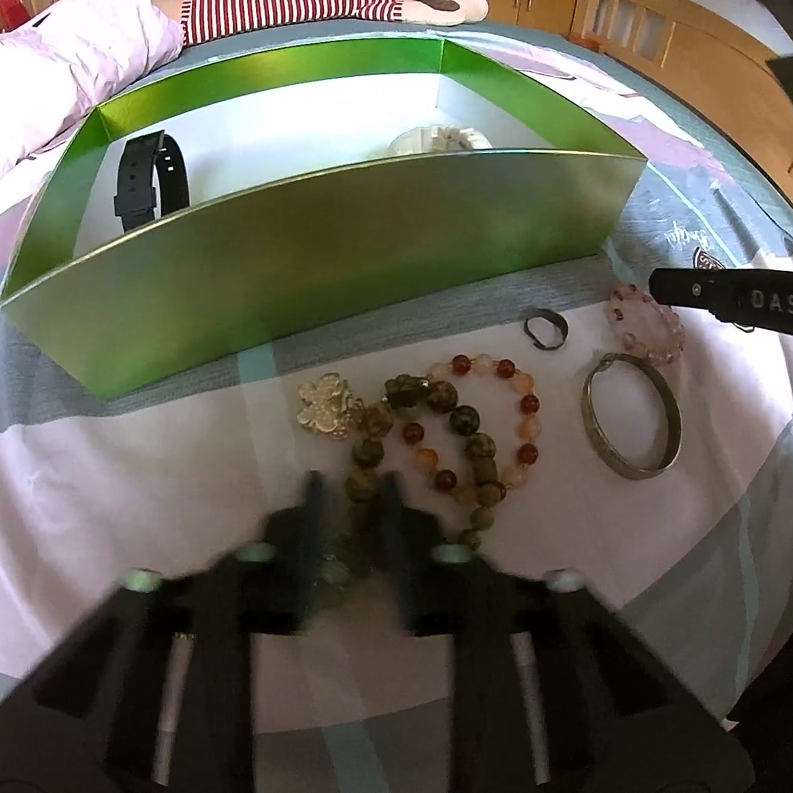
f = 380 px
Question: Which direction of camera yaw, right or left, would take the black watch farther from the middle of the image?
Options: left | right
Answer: right

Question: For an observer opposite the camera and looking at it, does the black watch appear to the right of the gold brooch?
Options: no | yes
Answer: yes

